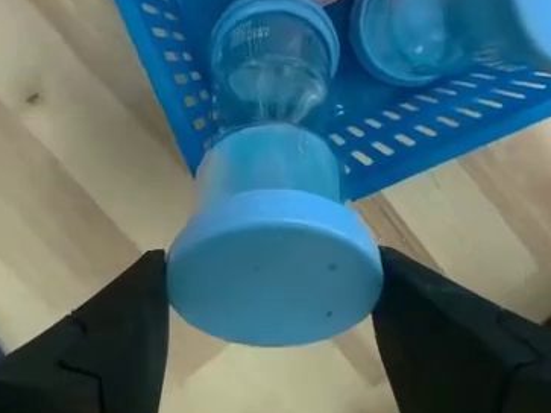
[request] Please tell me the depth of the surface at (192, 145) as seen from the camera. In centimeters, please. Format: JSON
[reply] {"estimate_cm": 12.7}
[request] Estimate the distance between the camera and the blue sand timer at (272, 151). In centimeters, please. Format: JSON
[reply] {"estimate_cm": 10.0}
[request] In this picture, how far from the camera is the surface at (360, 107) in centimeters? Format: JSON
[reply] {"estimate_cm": 18.6}
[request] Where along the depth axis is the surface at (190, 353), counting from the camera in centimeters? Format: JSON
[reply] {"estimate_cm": 20.5}
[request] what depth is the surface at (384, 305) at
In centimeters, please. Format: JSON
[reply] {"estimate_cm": 9.7}
